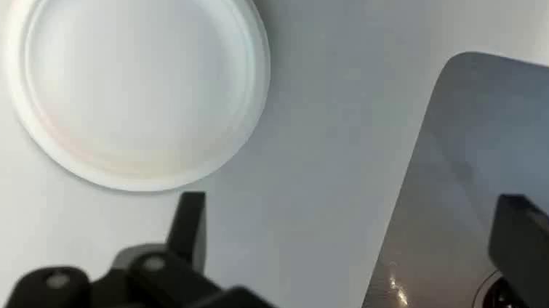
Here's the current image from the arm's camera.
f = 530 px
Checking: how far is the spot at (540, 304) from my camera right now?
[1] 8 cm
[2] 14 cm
2
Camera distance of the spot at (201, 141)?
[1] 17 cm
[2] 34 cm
2
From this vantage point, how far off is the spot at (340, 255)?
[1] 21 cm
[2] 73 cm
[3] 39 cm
3
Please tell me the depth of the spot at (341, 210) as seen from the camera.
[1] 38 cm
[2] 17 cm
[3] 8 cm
1
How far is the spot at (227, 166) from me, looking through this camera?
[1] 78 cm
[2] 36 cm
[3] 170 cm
2
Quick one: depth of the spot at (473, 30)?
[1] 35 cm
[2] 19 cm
1
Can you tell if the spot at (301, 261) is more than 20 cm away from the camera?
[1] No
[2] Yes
2
